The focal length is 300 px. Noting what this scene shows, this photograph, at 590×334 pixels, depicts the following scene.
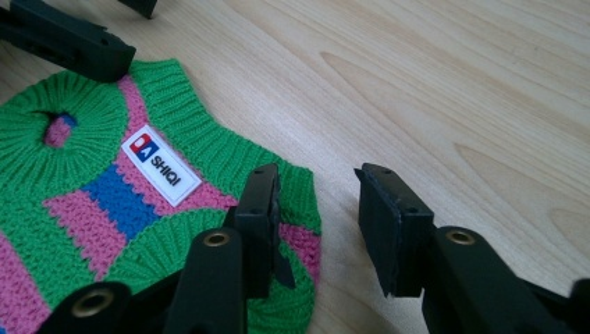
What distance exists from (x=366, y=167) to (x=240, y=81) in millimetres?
85

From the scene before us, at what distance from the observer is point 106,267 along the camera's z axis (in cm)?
9.2

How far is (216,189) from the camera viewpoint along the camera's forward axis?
0.325 ft

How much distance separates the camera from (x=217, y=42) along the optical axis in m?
0.160

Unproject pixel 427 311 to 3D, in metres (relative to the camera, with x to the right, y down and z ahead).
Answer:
(0.030, 0.032, 0.067)

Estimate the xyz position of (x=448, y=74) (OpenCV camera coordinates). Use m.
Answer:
(0.072, -0.043, 0.140)

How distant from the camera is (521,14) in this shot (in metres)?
0.154

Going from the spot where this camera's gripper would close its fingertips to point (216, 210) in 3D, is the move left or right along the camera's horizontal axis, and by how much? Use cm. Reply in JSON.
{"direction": "left", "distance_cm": 3.4}

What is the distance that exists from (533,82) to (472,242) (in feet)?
0.371

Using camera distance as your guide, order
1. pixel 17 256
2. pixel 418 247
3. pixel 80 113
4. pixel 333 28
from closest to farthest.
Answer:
1. pixel 418 247
2. pixel 17 256
3. pixel 80 113
4. pixel 333 28

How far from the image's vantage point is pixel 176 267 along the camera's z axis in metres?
0.086

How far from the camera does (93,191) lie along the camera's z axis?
0.386 feet

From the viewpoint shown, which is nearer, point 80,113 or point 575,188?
point 575,188

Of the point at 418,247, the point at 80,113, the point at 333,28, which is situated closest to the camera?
the point at 418,247

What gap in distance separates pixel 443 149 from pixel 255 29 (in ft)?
0.370

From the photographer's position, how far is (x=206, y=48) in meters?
0.159

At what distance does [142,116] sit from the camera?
0.430ft

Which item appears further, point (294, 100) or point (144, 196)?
point (294, 100)

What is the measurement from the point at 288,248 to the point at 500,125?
0.104 m

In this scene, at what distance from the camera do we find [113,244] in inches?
4.25

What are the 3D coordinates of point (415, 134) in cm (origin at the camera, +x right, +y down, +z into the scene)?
(5.1, -1.4, 12.7)

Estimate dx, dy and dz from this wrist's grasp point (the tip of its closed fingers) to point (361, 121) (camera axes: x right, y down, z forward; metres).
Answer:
(0.020, -0.026, 0.020)

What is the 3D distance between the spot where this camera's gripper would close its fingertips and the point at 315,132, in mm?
28

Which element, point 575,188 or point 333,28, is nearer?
point 575,188

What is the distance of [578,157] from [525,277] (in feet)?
0.182

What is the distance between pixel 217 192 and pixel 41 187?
0.078 metres

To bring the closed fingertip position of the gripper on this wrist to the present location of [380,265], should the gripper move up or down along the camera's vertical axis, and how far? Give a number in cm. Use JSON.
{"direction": "down", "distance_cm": 1.9}
